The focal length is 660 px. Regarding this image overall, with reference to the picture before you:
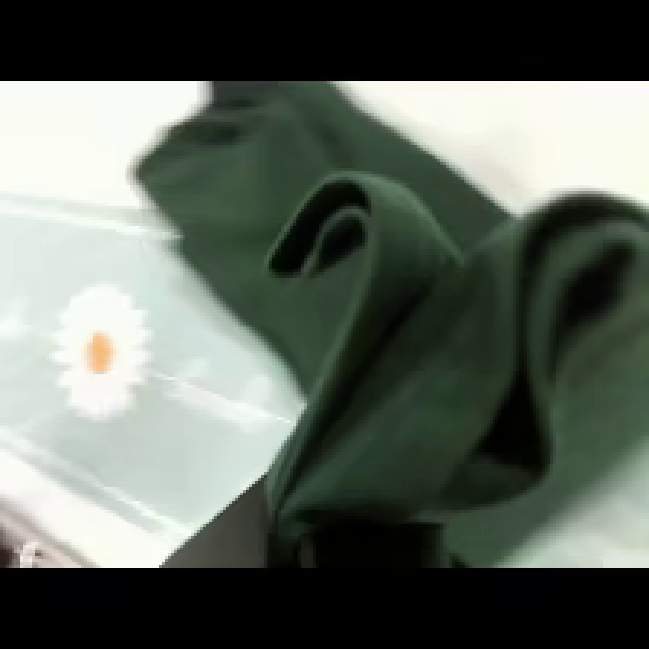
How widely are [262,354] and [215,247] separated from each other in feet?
0.309

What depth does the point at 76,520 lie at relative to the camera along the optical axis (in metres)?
0.618

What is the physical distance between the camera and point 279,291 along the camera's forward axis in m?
0.474

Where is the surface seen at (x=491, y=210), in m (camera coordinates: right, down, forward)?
(0.127, -0.091, 0.402)

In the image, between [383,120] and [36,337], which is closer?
[383,120]

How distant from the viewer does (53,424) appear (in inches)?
25.31

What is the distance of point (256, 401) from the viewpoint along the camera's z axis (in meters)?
0.502

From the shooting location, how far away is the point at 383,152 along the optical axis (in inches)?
17.64

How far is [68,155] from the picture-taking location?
649mm

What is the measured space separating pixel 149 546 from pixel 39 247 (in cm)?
32.0

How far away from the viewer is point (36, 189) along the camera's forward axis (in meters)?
0.676

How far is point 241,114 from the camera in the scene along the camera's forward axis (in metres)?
0.520

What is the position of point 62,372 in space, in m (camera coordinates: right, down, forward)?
(-0.210, 0.011, 0.637)

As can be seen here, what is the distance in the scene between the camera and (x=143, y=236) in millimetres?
582

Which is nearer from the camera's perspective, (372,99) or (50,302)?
(372,99)

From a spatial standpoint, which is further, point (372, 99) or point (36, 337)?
point (36, 337)

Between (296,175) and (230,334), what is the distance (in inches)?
5.15

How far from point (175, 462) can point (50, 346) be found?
198 millimetres

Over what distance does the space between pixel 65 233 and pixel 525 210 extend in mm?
437

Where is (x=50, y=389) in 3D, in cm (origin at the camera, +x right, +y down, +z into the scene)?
(-22.5, 2.8, 64.7)

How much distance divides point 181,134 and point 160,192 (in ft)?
0.166
